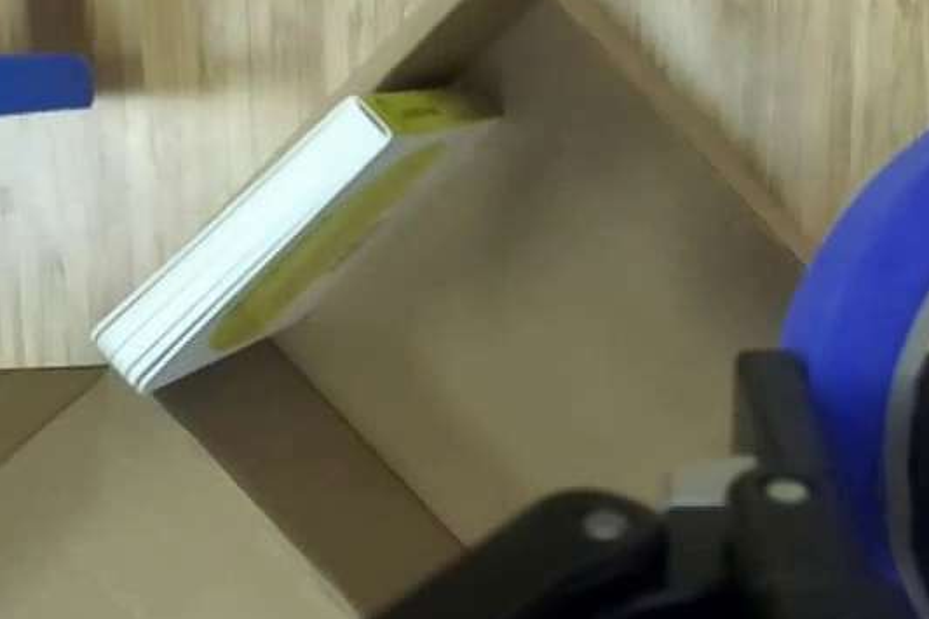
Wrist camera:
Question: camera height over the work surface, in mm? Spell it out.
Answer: three hundred seventy millimetres

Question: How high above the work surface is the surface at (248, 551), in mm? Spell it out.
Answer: seventy-nine millimetres

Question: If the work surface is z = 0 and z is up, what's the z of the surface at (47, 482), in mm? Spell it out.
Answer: eighty-six millimetres

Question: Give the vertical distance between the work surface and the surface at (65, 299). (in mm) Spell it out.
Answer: zero millimetres

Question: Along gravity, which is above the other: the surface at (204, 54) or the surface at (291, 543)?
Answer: the surface at (291, 543)

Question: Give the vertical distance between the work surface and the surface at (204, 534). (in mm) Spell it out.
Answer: eighty millimetres

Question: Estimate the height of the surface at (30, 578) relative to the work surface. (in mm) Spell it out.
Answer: ninety-four millimetres

